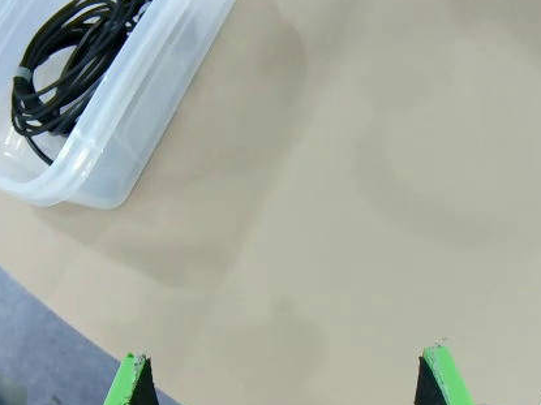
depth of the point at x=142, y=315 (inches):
14.2
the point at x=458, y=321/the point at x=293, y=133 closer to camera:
point at x=458, y=321
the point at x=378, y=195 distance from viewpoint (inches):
13.8
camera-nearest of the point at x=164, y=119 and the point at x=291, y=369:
point at x=291, y=369
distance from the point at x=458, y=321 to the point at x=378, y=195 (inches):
4.3
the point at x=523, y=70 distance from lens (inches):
14.0
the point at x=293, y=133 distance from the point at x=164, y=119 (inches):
4.2
